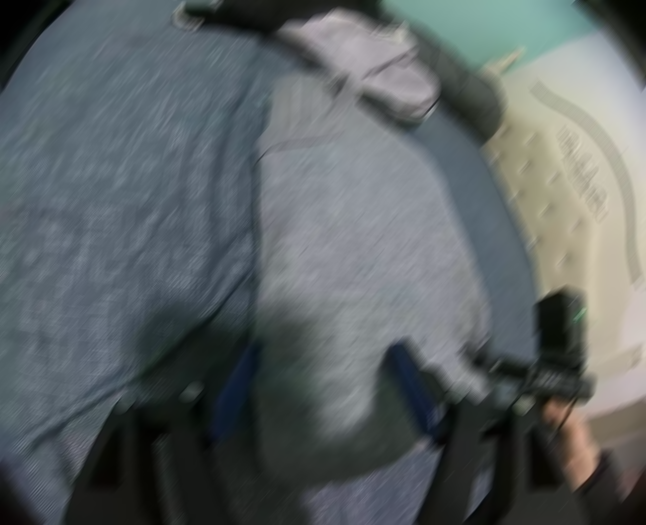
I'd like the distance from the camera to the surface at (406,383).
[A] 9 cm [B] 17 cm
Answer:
A
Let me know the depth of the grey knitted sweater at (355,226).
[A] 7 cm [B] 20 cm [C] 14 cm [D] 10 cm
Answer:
C
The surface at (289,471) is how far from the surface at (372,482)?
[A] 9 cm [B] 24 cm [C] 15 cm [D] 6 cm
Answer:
A
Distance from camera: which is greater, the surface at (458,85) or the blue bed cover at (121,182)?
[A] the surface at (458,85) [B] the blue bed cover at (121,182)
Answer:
A
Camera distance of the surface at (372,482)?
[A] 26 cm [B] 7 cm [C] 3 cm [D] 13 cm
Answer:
D
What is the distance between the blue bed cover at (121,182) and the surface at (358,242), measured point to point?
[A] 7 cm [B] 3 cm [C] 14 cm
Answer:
C
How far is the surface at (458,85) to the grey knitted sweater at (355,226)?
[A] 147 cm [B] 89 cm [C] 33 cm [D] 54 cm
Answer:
B
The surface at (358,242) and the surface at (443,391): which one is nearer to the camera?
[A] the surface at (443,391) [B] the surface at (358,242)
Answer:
A
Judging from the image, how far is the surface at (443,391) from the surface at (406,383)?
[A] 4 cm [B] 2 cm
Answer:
B
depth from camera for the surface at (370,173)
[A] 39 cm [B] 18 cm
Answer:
B
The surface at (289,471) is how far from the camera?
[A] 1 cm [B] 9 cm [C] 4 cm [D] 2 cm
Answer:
B
